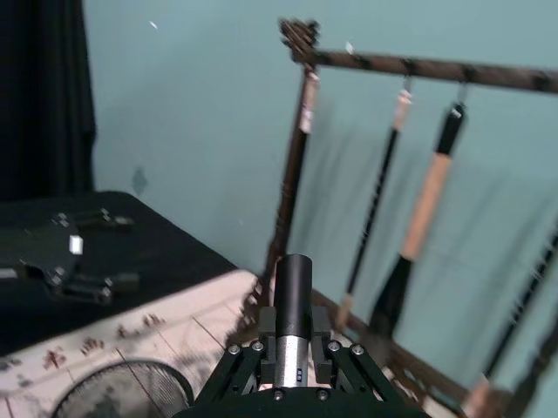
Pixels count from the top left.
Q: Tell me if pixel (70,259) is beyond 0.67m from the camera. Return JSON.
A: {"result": false}
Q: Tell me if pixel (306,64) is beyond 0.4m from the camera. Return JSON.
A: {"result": false}
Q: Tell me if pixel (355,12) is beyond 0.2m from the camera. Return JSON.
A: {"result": true}
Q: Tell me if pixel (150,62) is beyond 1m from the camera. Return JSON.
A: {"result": false}
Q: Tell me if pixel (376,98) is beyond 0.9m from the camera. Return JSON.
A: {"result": false}
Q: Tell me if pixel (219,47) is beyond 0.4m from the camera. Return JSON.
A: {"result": true}
